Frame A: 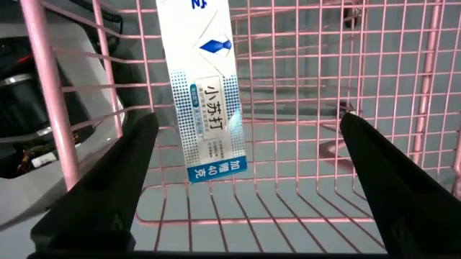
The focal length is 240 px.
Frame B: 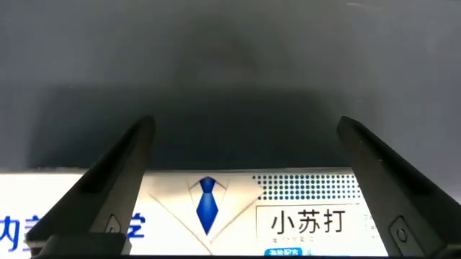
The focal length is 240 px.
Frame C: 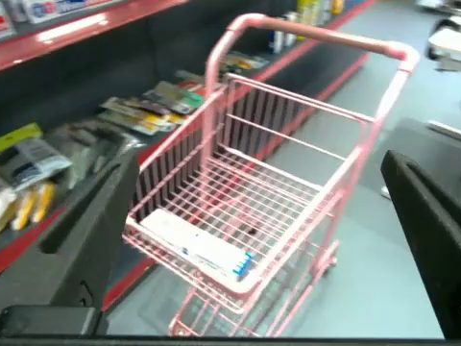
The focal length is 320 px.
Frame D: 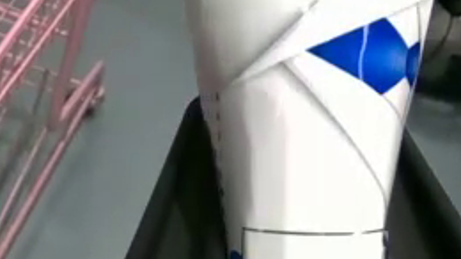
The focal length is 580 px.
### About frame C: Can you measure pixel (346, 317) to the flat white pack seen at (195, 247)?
81 centimeters.

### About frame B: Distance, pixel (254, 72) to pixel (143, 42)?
8 centimeters.

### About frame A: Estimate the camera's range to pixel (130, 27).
77 centimeters.

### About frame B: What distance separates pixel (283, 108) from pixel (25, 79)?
17 centimeters.

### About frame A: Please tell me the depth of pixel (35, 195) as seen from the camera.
68 centimeters.

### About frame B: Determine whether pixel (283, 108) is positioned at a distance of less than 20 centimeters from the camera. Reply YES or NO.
YES.

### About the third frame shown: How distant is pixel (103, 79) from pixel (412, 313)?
141 centimeters.

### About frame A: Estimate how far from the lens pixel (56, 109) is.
13 centimeters.

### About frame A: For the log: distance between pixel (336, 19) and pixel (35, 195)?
109 centimeters.

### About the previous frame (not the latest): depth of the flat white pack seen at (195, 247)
61 centimeters.

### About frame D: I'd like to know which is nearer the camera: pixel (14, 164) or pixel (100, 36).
Pixel (14, 164).

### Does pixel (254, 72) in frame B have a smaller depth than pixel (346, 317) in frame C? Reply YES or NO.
YES.

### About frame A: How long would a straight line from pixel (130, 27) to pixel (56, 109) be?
76 centimeters.

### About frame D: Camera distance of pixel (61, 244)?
122 centimeters.

